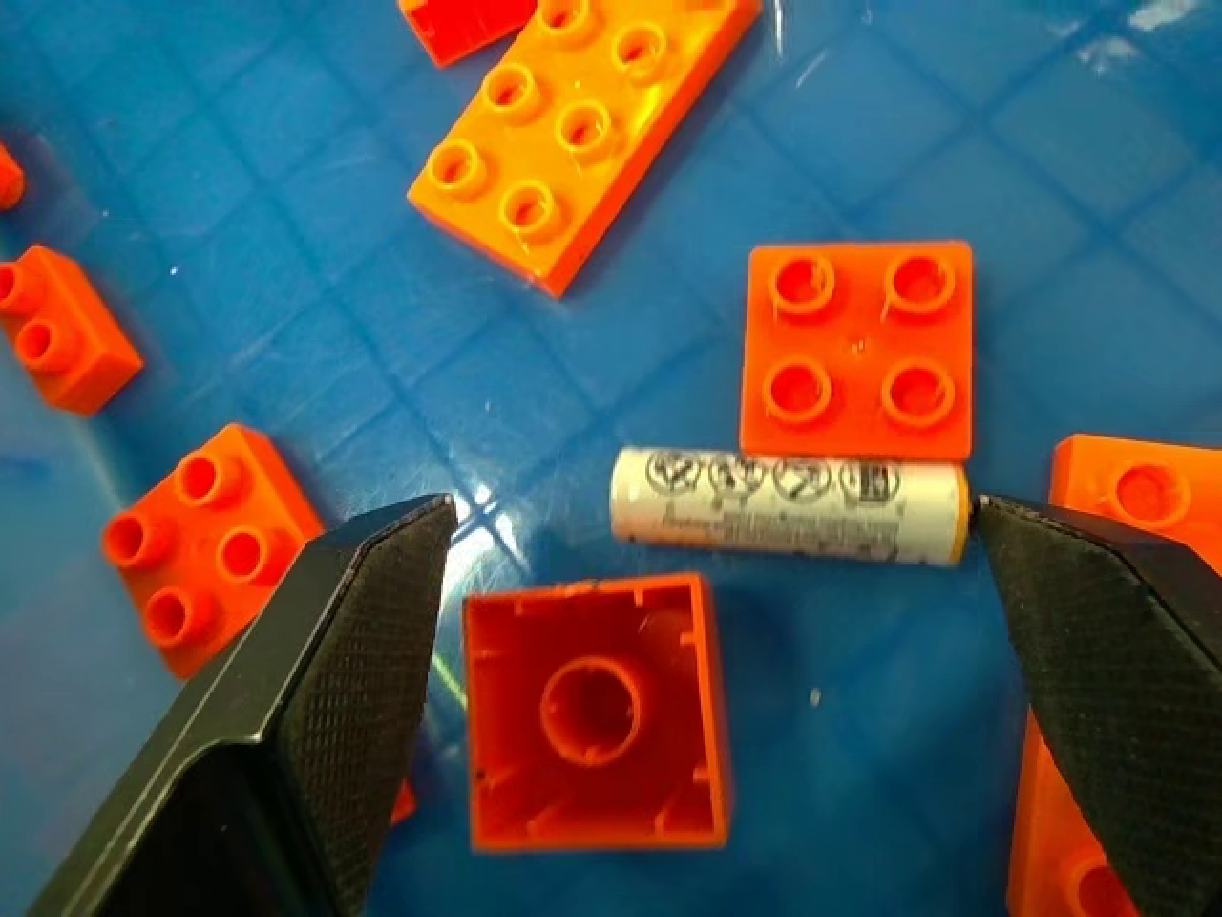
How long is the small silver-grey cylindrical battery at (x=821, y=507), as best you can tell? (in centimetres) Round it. In real life, the small silver-grey cylindrical battery at (x=821, y=507) is about 5 centimetres long.
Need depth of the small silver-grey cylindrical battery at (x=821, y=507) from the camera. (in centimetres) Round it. In this image, the depth of the small silver-grey cylindrical battery at (x=821, y=507) is roughly 11 centimetres.
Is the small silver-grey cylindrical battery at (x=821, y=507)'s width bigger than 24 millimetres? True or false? False
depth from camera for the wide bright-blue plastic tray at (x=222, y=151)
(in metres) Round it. The depth of the wide bright-blue plastic tray at (x=222, y=151) is 0.16 metres.
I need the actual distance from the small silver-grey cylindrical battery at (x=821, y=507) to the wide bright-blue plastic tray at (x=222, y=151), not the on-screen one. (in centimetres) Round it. Measured point to point, the small silver-grey cylindrical battery at (x=821, y=507) and the wide bright-blue plastic tray at (x=222, y=151) are 15 centimetres apart.
